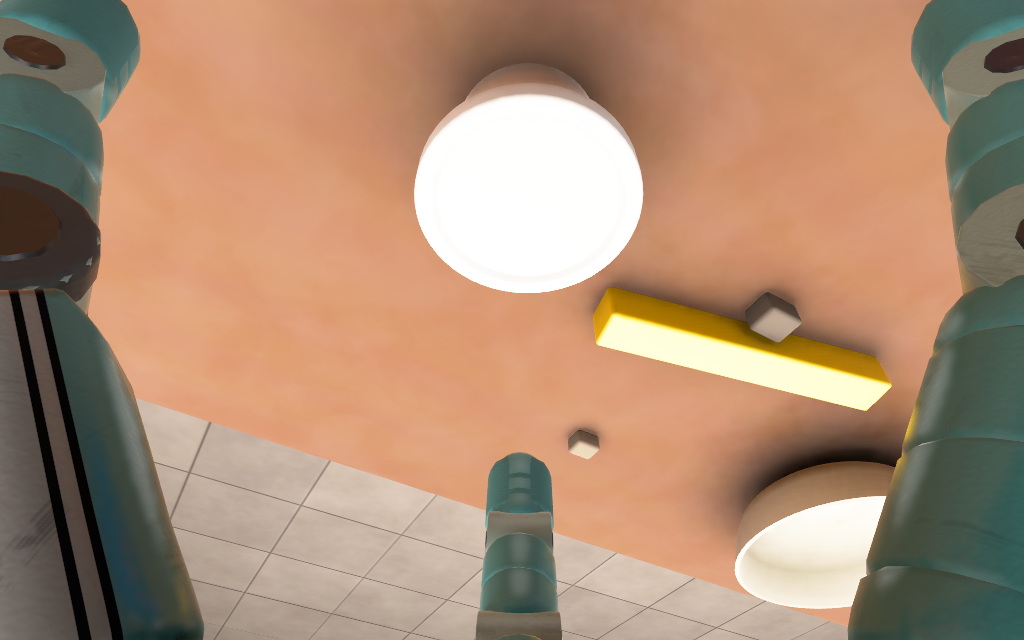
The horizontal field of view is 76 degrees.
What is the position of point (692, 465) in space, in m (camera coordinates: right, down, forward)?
(0.103, 0.083, 0.376)

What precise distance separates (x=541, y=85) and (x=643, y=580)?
2137 mm

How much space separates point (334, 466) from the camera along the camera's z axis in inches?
66.76

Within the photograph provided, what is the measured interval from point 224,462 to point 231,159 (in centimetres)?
163.0

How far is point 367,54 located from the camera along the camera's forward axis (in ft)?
0.732

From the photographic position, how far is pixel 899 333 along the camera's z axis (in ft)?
1.004

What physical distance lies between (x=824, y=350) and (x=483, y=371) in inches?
6.33

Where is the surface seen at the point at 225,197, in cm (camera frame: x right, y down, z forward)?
(-11.4, -4.9, 26.1)

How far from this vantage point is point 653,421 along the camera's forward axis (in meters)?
0.350

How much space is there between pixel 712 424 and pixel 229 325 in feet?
0.818

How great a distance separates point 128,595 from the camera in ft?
0.166

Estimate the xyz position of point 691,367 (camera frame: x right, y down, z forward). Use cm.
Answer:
(8.0, 2.1, 29.4)

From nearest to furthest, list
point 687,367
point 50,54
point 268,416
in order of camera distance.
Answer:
1. point 50,54
2. point 687,367
3. point 268,416

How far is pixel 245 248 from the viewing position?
0.912 feet

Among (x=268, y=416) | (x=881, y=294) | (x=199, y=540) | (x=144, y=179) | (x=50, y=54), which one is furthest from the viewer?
(x=199, y=540)

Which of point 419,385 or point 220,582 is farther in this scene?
point 220,582

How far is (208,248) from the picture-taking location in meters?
0.278

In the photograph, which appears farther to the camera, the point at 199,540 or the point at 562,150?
the point at 199,540

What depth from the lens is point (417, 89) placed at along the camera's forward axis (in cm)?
23.1

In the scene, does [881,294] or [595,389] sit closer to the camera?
[881,294]

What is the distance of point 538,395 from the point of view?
0.338 metres

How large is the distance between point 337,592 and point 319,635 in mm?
359

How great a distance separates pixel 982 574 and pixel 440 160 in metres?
0.167
